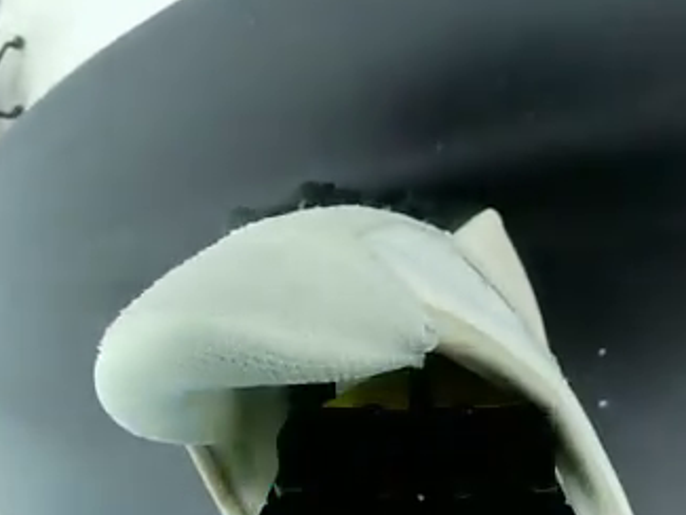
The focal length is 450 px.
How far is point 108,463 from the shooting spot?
0.820ft

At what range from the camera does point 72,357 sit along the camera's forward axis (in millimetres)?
247

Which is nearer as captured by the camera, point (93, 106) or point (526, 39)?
point (526, 39)

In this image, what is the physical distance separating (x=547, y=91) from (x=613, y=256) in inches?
2.42

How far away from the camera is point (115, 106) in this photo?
0.694 feet

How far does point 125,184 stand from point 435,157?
15.8cm

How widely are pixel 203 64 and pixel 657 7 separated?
0.633 ft

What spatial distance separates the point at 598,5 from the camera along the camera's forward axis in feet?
0.395

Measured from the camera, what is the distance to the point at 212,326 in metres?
0.073

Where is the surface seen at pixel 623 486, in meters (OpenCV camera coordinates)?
(0.104, 0.097, 0.135)

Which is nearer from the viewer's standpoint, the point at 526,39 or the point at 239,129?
the point at 526,39

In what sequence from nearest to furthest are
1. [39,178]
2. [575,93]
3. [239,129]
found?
[575,93] < [239,129] < [39,178]

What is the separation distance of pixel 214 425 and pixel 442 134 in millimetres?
117

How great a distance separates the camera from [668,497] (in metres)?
0.128

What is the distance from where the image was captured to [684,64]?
4.37 inches

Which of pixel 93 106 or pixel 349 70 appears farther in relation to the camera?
pixel 93 106

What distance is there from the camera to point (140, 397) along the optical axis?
0.079 metres

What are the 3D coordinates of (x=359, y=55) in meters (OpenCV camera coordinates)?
(0.005, -0.076, 0.157)

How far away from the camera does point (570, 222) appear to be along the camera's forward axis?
5.30 inches

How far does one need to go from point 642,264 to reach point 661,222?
0.016 metres

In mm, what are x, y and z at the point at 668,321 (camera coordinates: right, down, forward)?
(110, 27, 124)

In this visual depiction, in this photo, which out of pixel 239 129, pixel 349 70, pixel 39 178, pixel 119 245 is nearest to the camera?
pixel 349 70

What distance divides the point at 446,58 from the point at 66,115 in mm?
231
